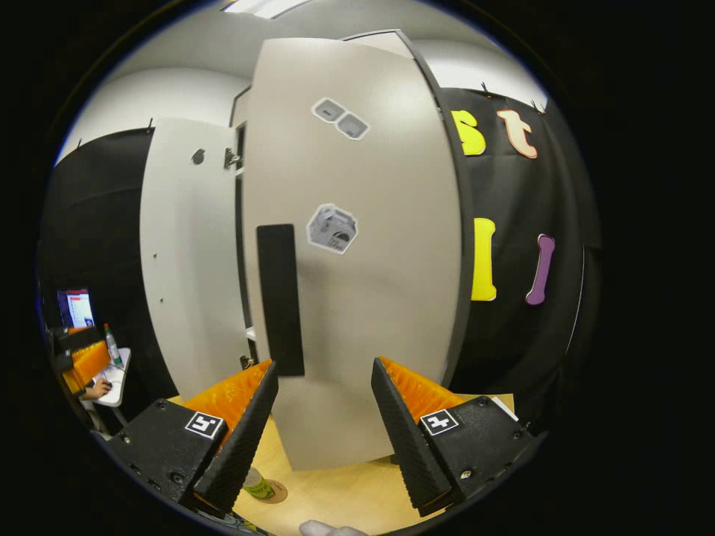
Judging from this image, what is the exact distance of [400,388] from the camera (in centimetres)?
10.5

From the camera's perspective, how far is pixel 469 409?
2.70 inches

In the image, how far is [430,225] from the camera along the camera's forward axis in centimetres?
25.4

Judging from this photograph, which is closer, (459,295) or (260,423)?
(260,423)

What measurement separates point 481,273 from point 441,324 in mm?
512

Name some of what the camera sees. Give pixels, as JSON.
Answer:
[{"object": "bottle", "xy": [258, 488]}]

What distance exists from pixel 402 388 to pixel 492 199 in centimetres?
78.7

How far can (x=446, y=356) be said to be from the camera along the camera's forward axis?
278mm

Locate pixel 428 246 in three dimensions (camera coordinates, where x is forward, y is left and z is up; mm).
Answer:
(257, -85, 29)

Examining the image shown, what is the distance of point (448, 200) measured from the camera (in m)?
0.251

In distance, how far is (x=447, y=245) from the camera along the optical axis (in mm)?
259

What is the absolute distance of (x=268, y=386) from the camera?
0.110 metres

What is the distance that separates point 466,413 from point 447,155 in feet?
1.015

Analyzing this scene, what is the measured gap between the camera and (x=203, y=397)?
0.073 metres

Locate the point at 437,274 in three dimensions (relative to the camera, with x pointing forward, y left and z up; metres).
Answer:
(0.261, -0.098, -0.007)

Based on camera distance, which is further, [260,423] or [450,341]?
[450,341]

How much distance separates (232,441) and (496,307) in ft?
2.669
